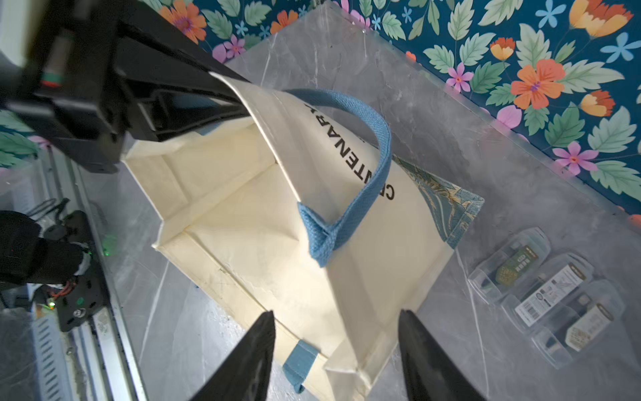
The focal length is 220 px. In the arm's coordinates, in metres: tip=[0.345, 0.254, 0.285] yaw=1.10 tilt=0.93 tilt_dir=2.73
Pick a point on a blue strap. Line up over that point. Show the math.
Blue strap: at (299, 362)
Going straight down, the gripper lands at: (342, 318)
Gap right in the picture ≈ -0.050 m
Gap up in the picture ≈ -0.043 m
Picture right, in the arm's axes = (cos(yaw), sin(yaw)) = (cos(1.10), sin(1.10)) = (0.454, 0.891)
Picture up, in the arm's axes = (-sin(yaw), cos(yaw)) = (-0.891, 0.454)
Move = gap right × picture right + gap up × picture up = -0.050 × (0.454, 0.891) + (-0.043) × (-0.891, 0.454) = (0.016, -0.064) m
Target = tip + move = (0.345, 0.254) + (0.016, -0.064) = (0.361, 0.190) m
Length of the move = √(0.016² + (-0.064)²) = 0.066 m
Lined up before moving (within 0.02 m)? 0.066 ≥ 0.02, so no
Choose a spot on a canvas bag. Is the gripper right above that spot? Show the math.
Canvas bag: at (245, 188)
Going straight down, the gripper lands at: (342, 318)
Gap right in the picture ≈ -0.139 m
Gap up in the picture ≈ 0.158 m
Picture right, in the arm's axes = (cos(yaw), sin(yaw)) = (cos(1.10), sin(1.10)) = (0.454, 0.891)
Picture up, in the arm's axes = (-sin(yaw), cos(yaw)) = (-0.891, 0.454)
Move = gap right × picture right + gap up × picture up = -0.139 × (0.454, 0.891) + 0.158 × (-0.891, 0.454) = (-0.204, -0.052) m
Target = tip + move = (0.345, 0.254) + (-0.204, -0.052) = (0.141, 0.202) m
Length of the move = √((-0.204)² + (-0.052)²) = 0.211 m
Lined up (within 0.02 m)? 0.211 ≥ 0.02, so no
